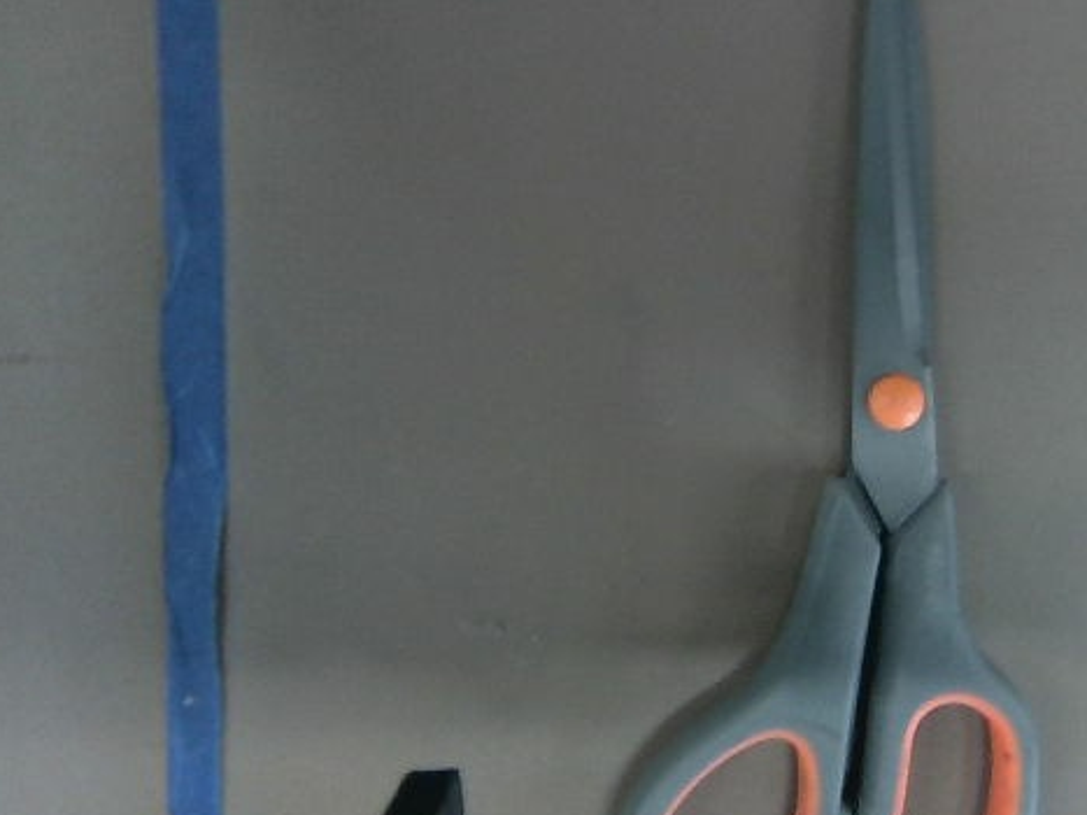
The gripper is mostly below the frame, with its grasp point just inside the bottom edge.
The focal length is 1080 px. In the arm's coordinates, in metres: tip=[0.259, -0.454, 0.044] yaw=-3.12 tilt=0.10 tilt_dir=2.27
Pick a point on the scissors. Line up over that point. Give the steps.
Scissors: at (883, 611)
Spot straight below the gripper: (755, 678)
Error right in the picture ≈ 0.024 m
Error up in the picture ≈ 0.011 m
Picture right, in the arm's axes = (cos(yaw), sin(yaw)) = (cos(-3.12), sin(-3.12)) = (-1.000, -0.022)
Picture up, in the arm's axes = (-sin(yaw), cos(yaw)) = (0.022, -1.000)
Move = error right * picture right + error up * picture up = 0.024 * (-1.000, -0.022) + 0.011 * (0.022, -1.000) = (-0.024, -0.012) m
Goal = tip + move = (0.259, -0.454) + (-0.024, -0.012) = (0.235, -0.466) m
Distance to move = sqrt((-0.024)^2 + (-0.012)^2) = 0.027 m
Lined up before the move (within 0.02 m)? 0.027 >= 0.02, so no
